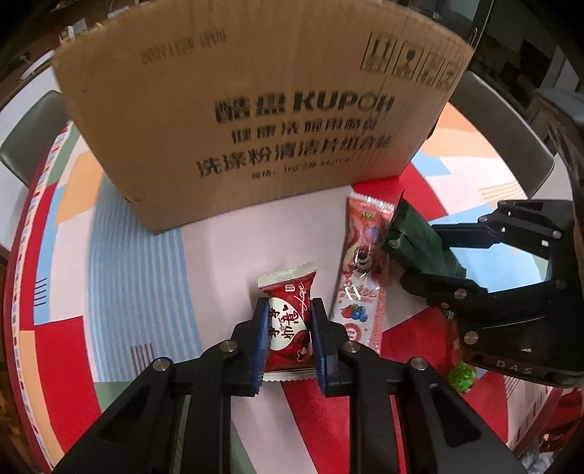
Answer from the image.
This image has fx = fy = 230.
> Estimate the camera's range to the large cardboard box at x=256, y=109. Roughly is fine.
9 centimeters or so.
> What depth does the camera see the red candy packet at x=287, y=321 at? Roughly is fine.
Roughly 11 centimeters from the viewpoint.
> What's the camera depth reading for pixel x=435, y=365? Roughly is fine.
About 12 centimeters from the camera.
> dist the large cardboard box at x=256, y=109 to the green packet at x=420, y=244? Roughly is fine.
Approximately 12 centimeters.
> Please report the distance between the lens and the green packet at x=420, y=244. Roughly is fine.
13 centimeters or so.
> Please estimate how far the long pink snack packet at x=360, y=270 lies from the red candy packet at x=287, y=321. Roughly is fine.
Approximately 6 centimeters.
